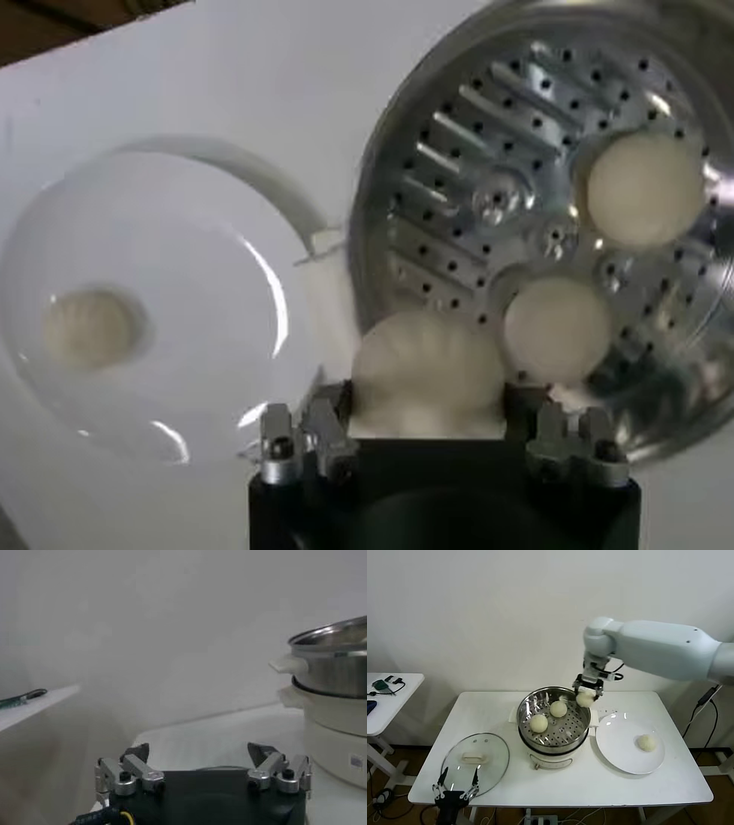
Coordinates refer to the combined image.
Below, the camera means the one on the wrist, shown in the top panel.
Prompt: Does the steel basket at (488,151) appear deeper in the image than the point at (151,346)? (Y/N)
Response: N.

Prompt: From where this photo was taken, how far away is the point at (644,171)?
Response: 29.6 cm.

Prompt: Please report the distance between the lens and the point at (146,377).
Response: 53.1 cm.

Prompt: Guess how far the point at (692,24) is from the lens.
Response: 26.9 cm.

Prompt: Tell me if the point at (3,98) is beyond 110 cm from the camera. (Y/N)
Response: N.

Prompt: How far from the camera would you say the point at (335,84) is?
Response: 46.2 cm.

